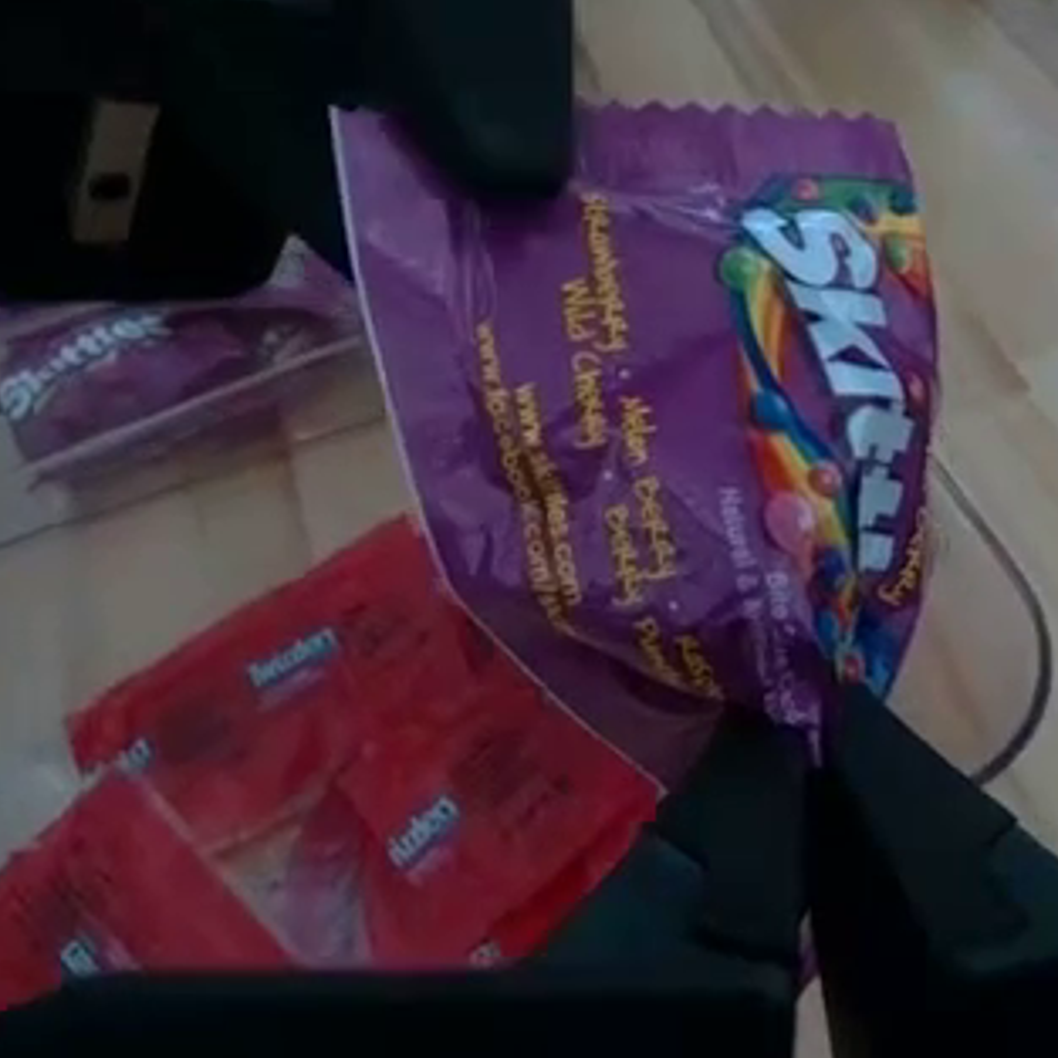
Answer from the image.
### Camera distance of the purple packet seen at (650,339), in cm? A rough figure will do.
10

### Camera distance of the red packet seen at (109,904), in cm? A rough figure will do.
27

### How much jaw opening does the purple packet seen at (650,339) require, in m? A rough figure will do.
0.05

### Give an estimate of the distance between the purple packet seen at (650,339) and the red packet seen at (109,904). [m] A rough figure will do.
0.24

